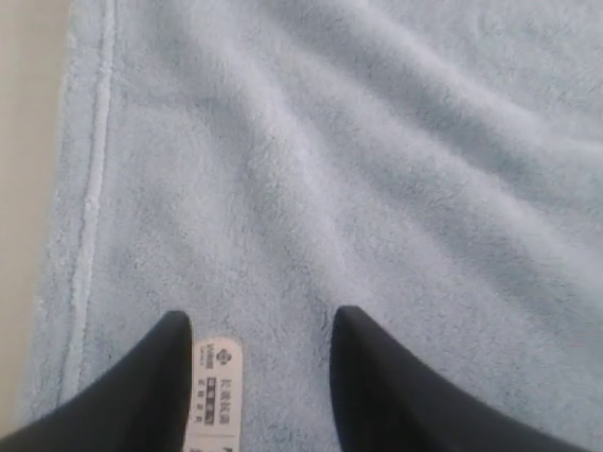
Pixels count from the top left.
[INFO] the white care tag near 213,430 offset from gripper (L/R): 2.1 cm left
[INFO] the white care tag near 213,430 up/down from approach axis (gripper frame): 7.6 cm down
[INFO] fingertip plane to the white care tag near 213,430: 6.7 cm
